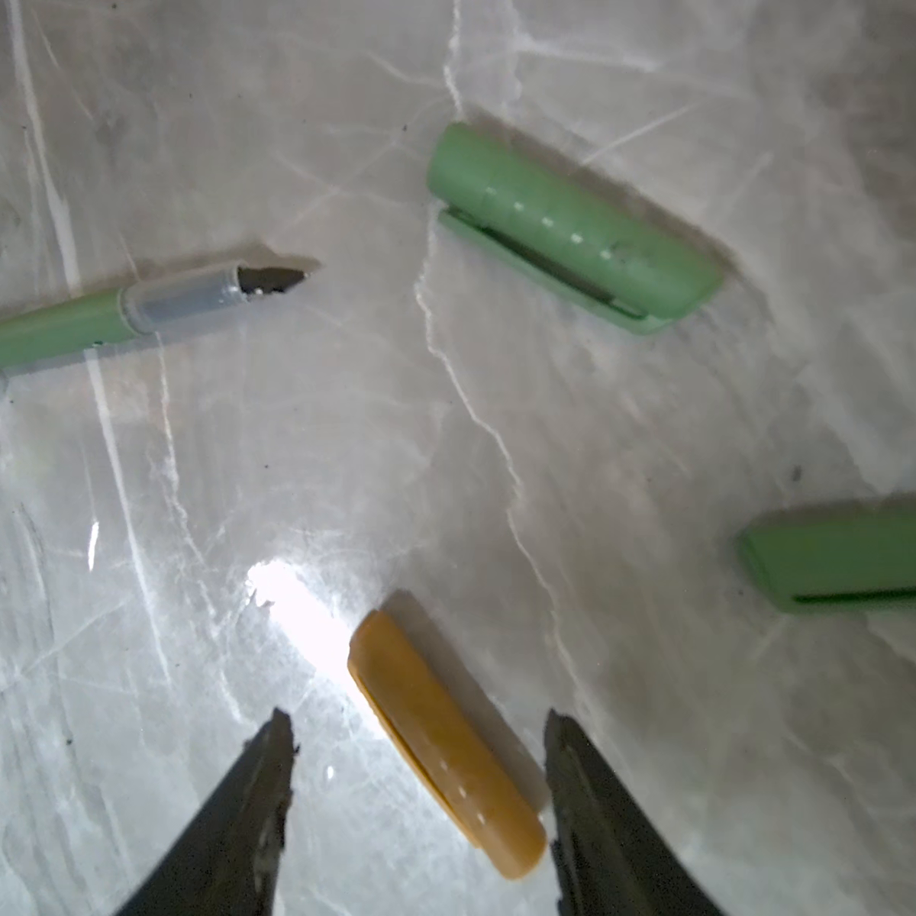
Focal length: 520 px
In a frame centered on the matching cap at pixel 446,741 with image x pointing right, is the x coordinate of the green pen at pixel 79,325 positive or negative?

negative

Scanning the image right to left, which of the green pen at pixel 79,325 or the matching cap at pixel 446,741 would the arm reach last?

the green pen

